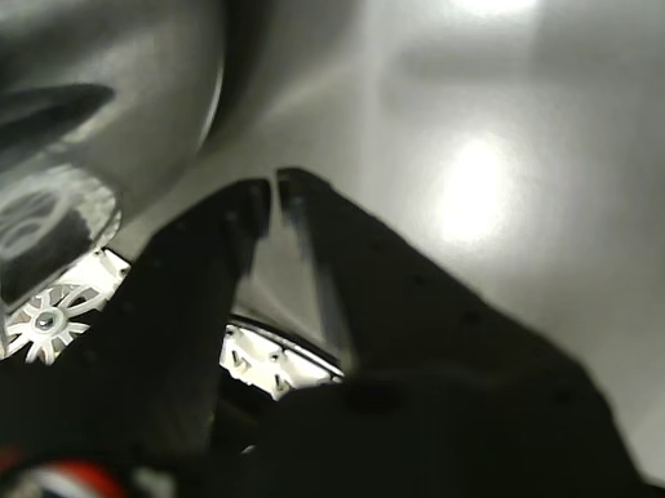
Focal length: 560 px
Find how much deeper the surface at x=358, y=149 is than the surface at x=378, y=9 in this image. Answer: 0.030 meters
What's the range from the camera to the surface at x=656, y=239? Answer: 0.115 meters
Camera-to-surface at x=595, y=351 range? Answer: 0.145 meters
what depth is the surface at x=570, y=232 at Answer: 0.130 meters
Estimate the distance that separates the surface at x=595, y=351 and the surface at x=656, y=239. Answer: 0.044 meters
